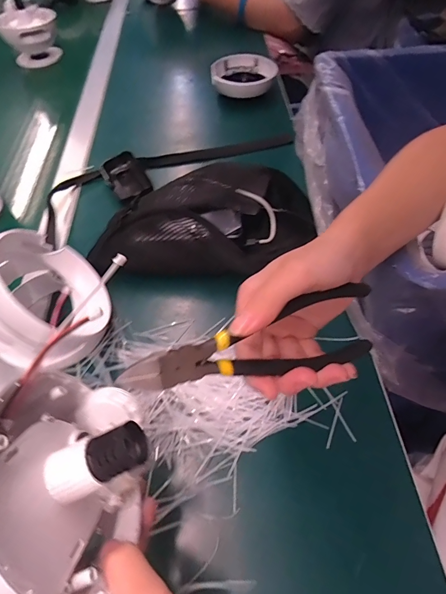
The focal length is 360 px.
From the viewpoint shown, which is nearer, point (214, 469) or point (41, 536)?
point (41, 536)

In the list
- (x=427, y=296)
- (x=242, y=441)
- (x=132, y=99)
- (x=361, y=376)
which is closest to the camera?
(x=427, y=296)

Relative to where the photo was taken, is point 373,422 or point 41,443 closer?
point 41,443

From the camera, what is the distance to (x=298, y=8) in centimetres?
79.0

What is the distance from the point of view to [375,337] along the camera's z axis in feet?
1.13

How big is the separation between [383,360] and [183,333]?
20.6cm

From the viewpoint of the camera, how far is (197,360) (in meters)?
0.19

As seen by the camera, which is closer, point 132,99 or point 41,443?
point 41,443

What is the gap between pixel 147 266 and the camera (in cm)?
41.9

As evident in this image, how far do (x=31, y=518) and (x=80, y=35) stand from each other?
1258mm

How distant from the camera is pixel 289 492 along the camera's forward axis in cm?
30.6

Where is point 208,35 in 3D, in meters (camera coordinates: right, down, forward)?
(-0.038, -0.686, 0.934)

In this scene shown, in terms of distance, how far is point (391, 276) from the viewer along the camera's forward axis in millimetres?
282

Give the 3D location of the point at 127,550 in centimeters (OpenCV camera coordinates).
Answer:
(-4.9, 13.0, 18.2)

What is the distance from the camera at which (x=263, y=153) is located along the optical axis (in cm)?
58.3

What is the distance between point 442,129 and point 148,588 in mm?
386

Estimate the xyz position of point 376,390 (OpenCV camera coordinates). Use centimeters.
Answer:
(14.7, 8.9, 34.1)

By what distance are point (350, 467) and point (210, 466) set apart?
0.395 feet

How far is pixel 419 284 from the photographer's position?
27.4 centimetres

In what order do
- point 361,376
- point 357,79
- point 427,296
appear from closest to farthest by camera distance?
1. point 427,296
2. point 361,376
3. point 357,79

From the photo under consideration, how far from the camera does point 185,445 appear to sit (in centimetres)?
31.3

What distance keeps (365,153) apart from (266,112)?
0.41 m

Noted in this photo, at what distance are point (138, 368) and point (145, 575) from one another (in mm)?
102
